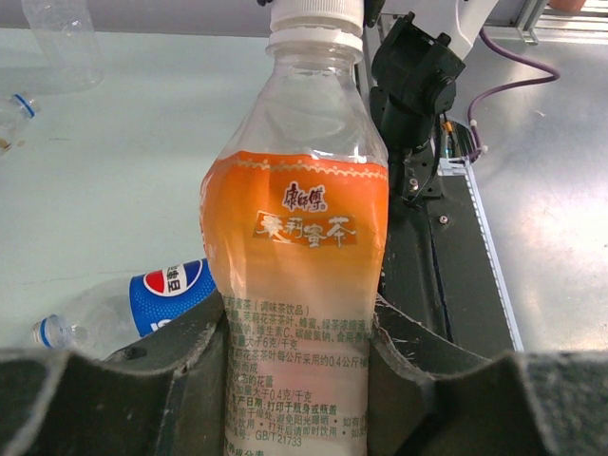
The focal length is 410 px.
Q: Measured from the camera, is point (317, 195) farther than point (477, 235)?
A: No
Q: What's the distance to point (145, 130) from the camera position? A rough figure will do. Say it as you would aloud.
A: Twenty-one inches
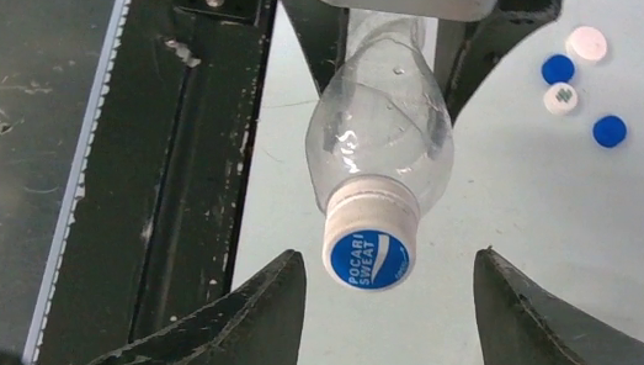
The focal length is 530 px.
Q: Measured from the camera, is point (286, 199) farther than point (313, 136)?
A: Yes
Q: What's the distance to point (501, 133) from the camera position? A rough figure will do. Say it as you would aloud.
A: Nineteen inches
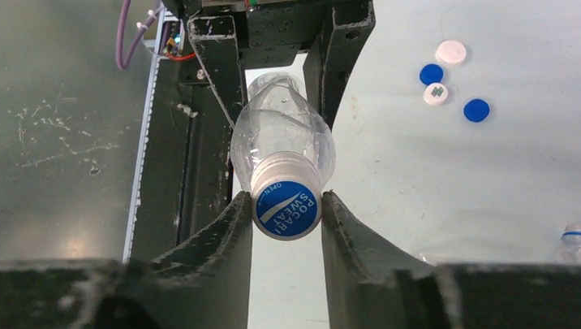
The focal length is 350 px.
Q: Measured from the camera, is point (226, 215) farther than point (274, 95)?
A: No
Q: What's the distance to point (58, 162) from the camera position? A rough figure will do. Say it as you would aloud.
A: Nineteen inches
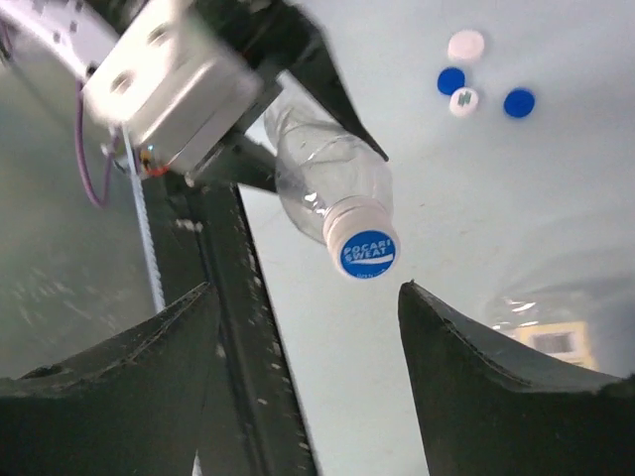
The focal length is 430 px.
Q: What's the distance to point (420, 32) from the camera position? A rough figure will do. Say it as you would aloud.
A: Twenty inches
